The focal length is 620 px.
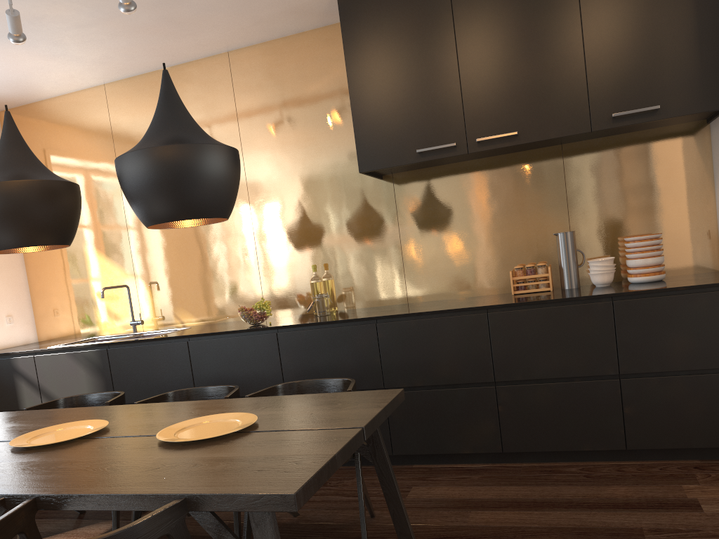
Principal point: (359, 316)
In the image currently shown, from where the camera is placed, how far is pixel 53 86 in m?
4.63

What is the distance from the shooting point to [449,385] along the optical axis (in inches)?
137

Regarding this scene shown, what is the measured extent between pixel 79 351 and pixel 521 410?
2.93 metres

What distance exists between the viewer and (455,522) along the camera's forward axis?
9.11 ft

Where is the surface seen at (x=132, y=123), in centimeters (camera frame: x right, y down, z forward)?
(-171, -145, 468)

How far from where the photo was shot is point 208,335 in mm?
3912

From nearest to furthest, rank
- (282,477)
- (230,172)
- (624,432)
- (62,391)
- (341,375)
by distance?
(282,477)
(230,172)
(624,432)
(341,375)
(62,391)

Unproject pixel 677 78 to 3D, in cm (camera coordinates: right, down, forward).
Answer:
(160, -120, 313)

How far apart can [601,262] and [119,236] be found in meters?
3.52

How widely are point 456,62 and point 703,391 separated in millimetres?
2158

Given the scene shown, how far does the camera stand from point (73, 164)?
489 cm

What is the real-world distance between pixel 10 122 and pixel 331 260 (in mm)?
2322

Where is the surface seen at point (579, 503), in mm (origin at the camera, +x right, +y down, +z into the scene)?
(995, 847, 2807)

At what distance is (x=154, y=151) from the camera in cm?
191

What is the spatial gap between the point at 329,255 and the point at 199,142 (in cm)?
239

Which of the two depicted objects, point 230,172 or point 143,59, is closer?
point 230,172

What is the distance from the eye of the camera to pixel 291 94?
4.26 metres

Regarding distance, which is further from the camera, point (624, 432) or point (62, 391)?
point (62, 391)

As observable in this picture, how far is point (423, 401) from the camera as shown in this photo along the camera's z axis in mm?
3508

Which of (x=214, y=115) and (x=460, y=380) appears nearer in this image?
(x=460, y=380)

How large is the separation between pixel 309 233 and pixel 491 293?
1.32 meters

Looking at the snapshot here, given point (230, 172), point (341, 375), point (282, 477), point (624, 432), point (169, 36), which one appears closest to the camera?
point (282, 477)

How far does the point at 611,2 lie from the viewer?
10.4 ft
